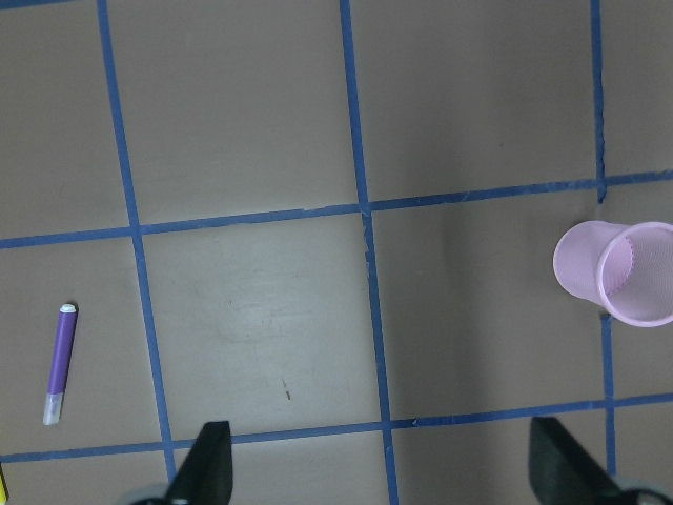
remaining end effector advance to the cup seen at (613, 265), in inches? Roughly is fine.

14 inches

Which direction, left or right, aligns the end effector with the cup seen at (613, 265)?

Right

